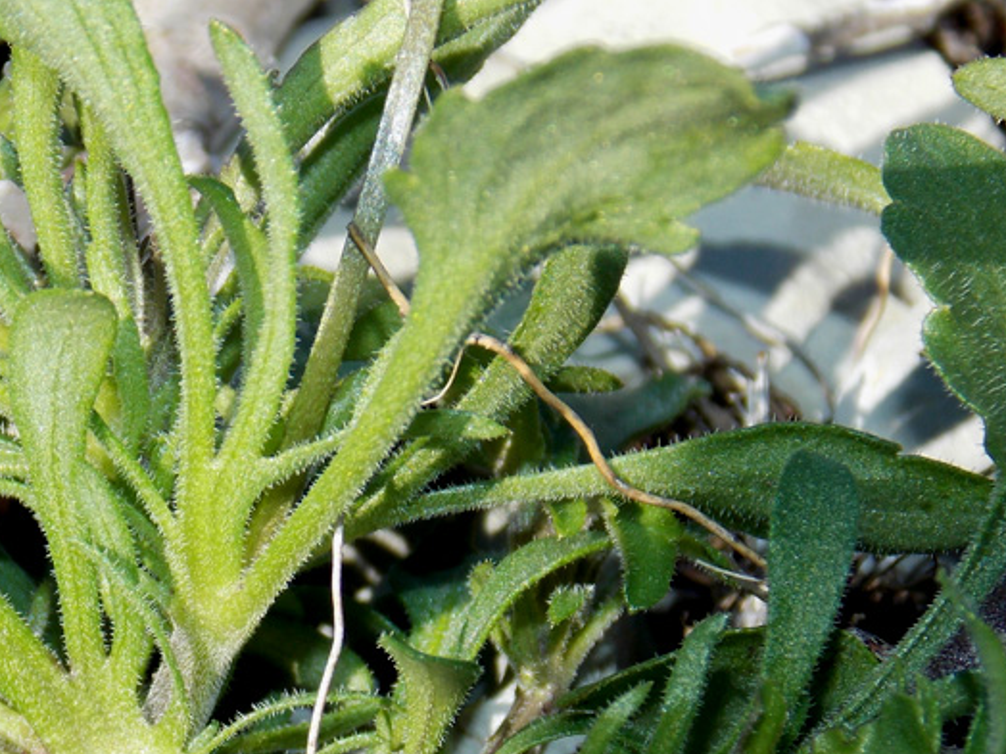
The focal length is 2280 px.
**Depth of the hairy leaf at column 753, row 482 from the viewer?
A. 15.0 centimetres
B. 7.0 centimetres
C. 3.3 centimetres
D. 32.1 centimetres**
A

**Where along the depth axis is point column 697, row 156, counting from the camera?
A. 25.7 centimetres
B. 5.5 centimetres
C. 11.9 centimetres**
C

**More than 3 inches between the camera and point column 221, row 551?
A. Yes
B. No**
A

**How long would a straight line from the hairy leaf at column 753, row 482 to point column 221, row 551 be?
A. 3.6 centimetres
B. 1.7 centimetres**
A

